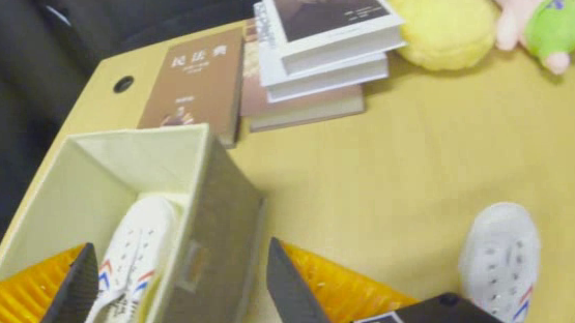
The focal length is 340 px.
* **closer to camera (the spot at pixel <193, 20> vs the spot at pixel <224, 251>):** The spot at pixel <224, 251>.
* **the spot at pixel <27, 264> depth from viewpoint:** 268 millimetres.
* **distance from camera to the spot at pixel <352, 251>:** 363 millimetres.
* **point-to-point distance the spot at pixel <27, 264>–the spot at pixel <398, 75>:** 553 millimetres.
* **lens-to-spot at pixel <26, 305> distance:** 76 millimetres.
* **measured distance the spot at pixel <224, 251> to the spot at pixel <352, 251>:** 147 millimetres.
* **nearest pick (the spot at pixel <13, 187>, the spot at pixel <398, 75>):** The spot at pixel <398, 75>.
* **the spot at pixel <13, 187>–the spot at pixel <26, 305> distance:** 849 millimetres.
